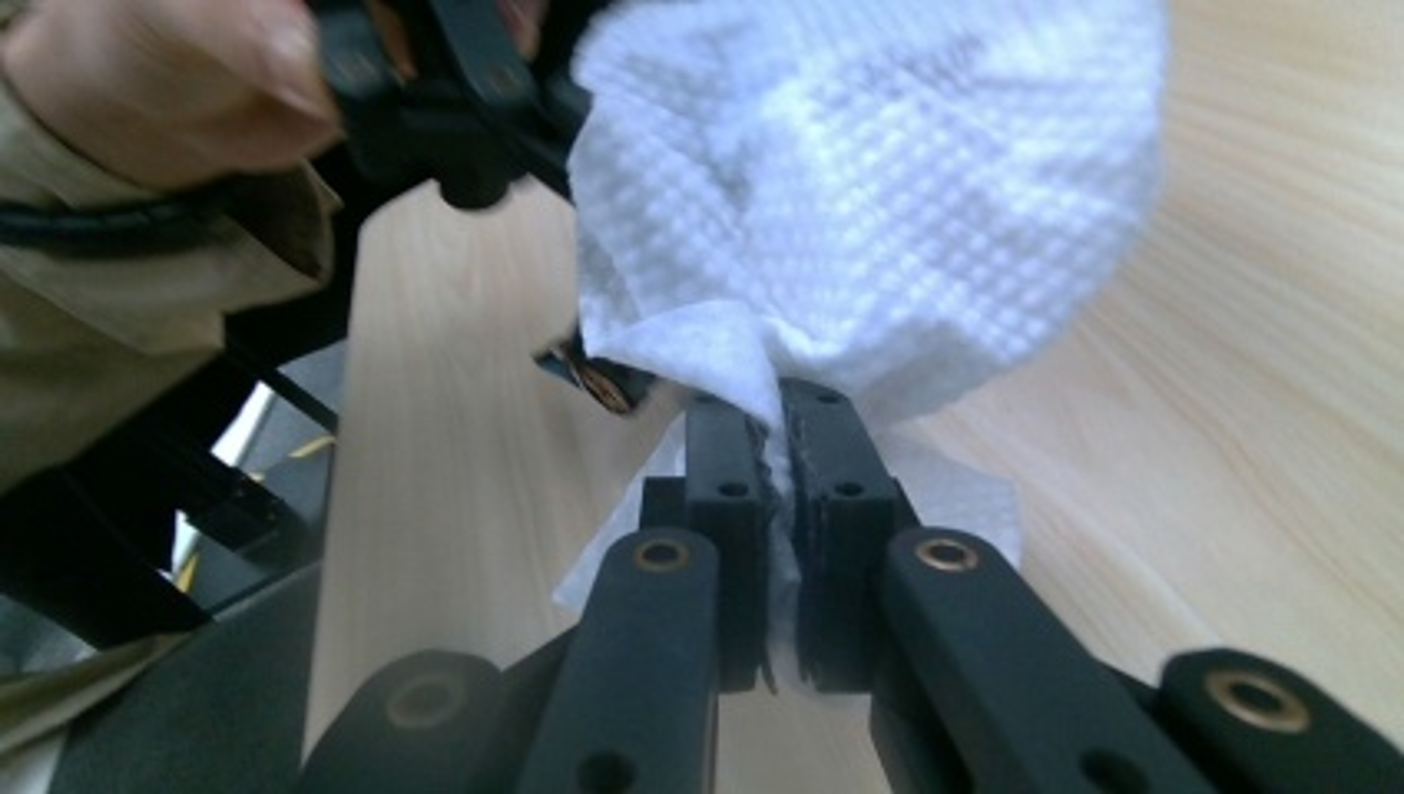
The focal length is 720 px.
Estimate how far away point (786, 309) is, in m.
0.11
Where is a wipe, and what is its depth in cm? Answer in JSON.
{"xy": [865, 170], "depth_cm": 10.6}
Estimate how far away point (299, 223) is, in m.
0.24
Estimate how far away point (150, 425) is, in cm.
121.9
